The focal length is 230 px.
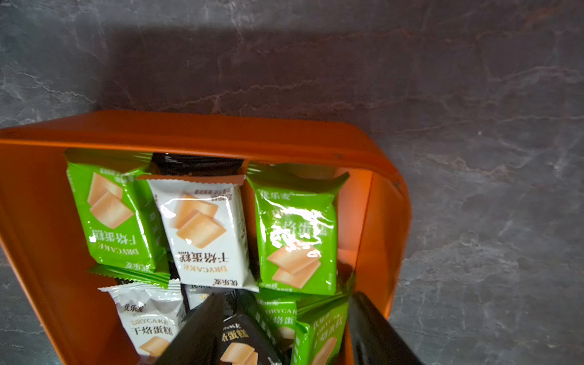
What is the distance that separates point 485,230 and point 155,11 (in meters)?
0.228

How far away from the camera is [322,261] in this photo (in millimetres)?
130

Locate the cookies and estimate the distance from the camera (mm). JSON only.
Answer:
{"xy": [204, 224], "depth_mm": 125}

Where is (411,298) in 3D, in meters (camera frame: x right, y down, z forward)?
(0.089, 0.081, 0.179)

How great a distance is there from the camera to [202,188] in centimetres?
11.5

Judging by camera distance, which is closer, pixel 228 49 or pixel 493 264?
pixel 228 49

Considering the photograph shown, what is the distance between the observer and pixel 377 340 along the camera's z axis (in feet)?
0.249

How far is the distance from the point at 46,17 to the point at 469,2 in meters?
0.220

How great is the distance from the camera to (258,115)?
0.134m

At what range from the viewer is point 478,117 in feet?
0.416

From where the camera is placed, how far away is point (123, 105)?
137mm

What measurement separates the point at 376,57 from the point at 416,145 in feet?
0.168

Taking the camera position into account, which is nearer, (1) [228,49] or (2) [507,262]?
(1) [228,49]

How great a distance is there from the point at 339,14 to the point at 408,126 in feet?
0.217

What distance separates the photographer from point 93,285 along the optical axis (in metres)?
0.151

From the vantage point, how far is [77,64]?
13.0 centimetres

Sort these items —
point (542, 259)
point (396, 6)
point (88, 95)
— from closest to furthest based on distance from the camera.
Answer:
point (396, 6)
point (88, 95)
point (542, 259)

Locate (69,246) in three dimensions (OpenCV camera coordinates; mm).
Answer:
(-132, 35, 132)
